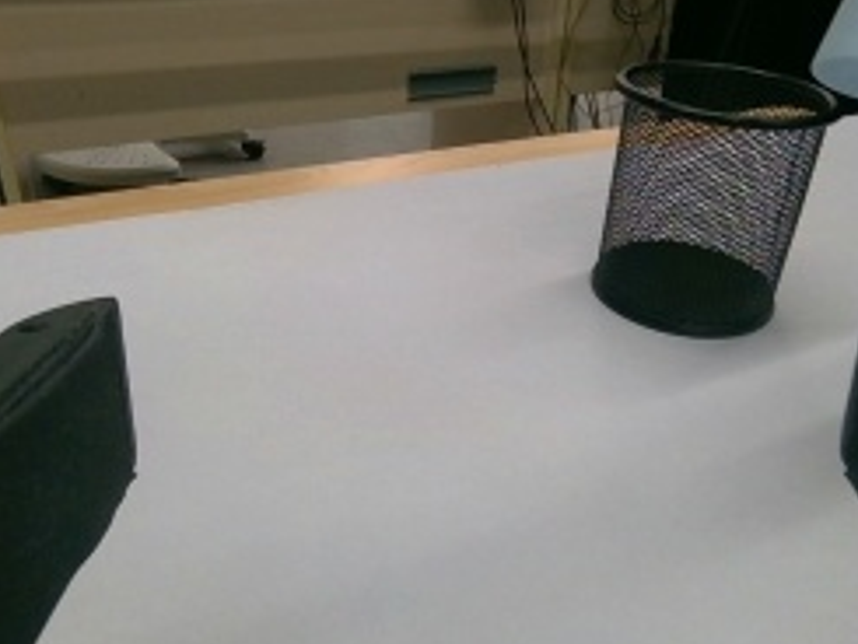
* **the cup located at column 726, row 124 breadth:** 7.4 cm.
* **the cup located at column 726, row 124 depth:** 27.9 cm.
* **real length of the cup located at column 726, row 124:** 12.3 cm.
